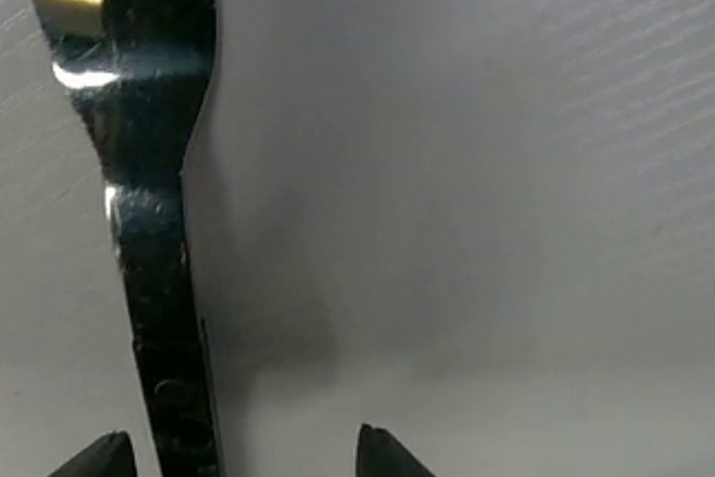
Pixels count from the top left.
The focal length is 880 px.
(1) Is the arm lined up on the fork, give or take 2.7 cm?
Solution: Nope.
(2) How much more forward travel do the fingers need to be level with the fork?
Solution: 2.7 cm.
